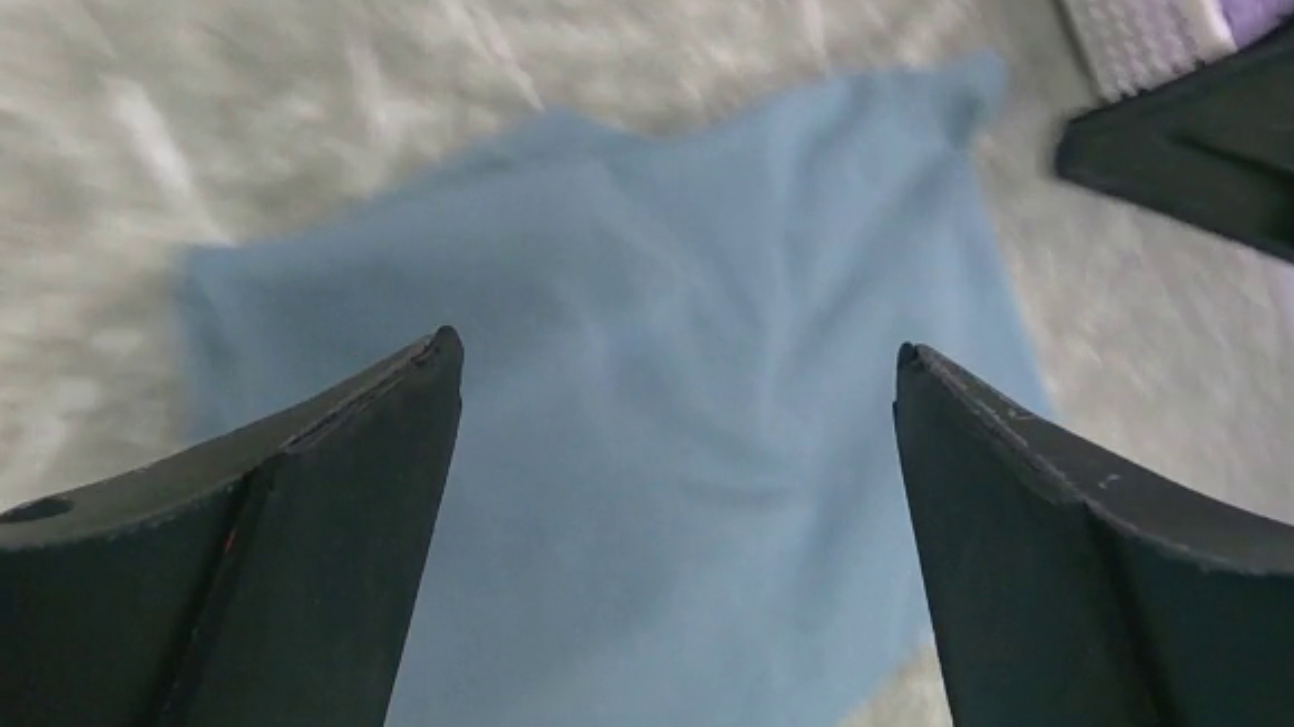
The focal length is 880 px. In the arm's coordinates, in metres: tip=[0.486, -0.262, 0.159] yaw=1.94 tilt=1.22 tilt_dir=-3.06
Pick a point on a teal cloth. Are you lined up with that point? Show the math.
Teal cloth: at (672, 583)
Spot straight below the gripper: (406, 401)
Gap right in the picture ≈ 0.098 m
Gap up in the picture ≈ -0.057 m
Picture right, in the arm's axes = (cos(yaw), sin(yaw)) = (cos(1.94), sin(1.94)) = (-0.361, 0.933)
Picture up, in the arm's axes = (-sin(yaw), cos(yaw)) = (-0.933, -0.361)
Move = gap right × picture right + gap up × picture up = 0.098 × (-0.361, 0.933) + (-0.057) × (-0.933, -0.361) = (0.018, 0.112) m
Goal = tip + move = (0.486, -0.262) + (0.018, 0.112) = (0.504, -0.150) m
Distance to move = √(0.018² + 0.112²) = 0.113 m
Lined up (within 0.02 m)? 0.113 ≥ 0.02, so no
